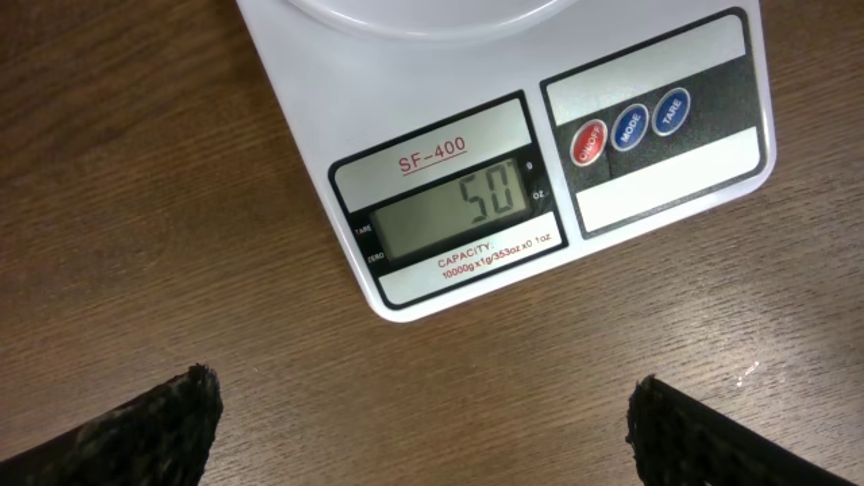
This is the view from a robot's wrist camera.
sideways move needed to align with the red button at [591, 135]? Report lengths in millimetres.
54 mm right.
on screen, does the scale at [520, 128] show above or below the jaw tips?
Above.
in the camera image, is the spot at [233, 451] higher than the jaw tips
No.
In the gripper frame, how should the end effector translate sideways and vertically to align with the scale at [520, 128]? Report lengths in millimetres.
30 mm right, 43 mm up.
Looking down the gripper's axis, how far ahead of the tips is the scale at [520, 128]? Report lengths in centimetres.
7.6 cm.
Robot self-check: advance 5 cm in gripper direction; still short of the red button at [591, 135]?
Yes.
